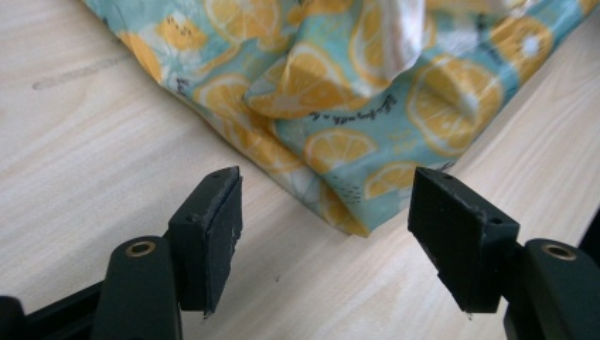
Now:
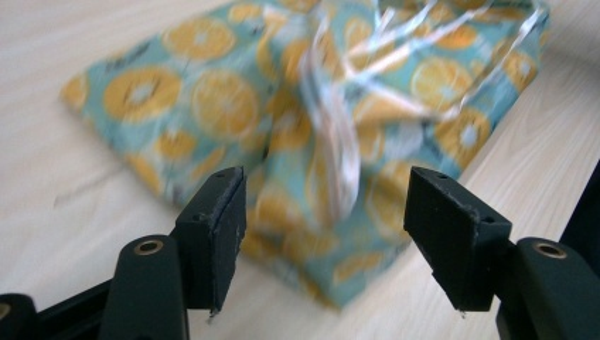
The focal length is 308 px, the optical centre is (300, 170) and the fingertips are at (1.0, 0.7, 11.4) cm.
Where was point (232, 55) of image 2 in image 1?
out of view
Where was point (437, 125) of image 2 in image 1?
[495, 28]
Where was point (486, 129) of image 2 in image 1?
[547, 45]
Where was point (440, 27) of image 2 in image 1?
out of view
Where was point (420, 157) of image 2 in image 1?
[476, 60]
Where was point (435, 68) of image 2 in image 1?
out of view
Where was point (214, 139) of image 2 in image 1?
[228, 39]
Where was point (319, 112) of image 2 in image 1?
out of view
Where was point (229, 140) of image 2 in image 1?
[246, 41]
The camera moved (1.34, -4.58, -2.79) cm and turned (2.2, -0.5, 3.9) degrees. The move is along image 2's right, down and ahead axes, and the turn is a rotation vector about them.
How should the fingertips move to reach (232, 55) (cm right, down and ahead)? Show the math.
Match in image 1: out of view, so can't triangulate
Estimated depth ≈ 22.7 cm
Right of the camera = (x - centre x) * depth / focal length = (232 - 300) * 22.7 / 308 = -5.0 cm
Down from the camera = (y - centre y) * depth / focal length = (55 - 170) * 22.7 / 308 = -8.5 cm
Offset = (right, down, depth) - fingertips = (-5.0, -8.5, 22.7) - (1.0, 0.7, 11.4) = (-6.0, -9.2, 11.3) cm
Is that point where the fingertips would close? no
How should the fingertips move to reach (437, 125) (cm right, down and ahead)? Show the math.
Match in image 1: (495, 28)
Lens distortion: small
Corrected for the turn = (495, 28) rotated by (-2.2, 0.5, -3.9) degrees = (486, 29)
Parallax in y = 29 - 125 = -96 px
Pixels from centre = 29 - 170 = -141 px
Depth = (focal length * move down - pixels from centre * move ahead) / parallax = (308 * (-4.58) - (-141) * (-2.79)) / (-96) = (-1410.64 - 393.39) / (-96) = -1804.03 / (-96) = 18.8 cm
Right of the camera = (x - centre x) * depth / focal length = (437 - 300) * 18.8 / 308 = 8.4 cm
Down from the camera = (y - centre y) * depth / focal length = (125 - 170) * 18.8 / 308 = -2.7 cm
Offset = (right, down, depth) - fingertips = (8.4, -2.7, 18.8) - (1.0, 0.7, 11.4) = (7.4, -3.4, 7.4) cm
Is that point where the fingertips would close? no
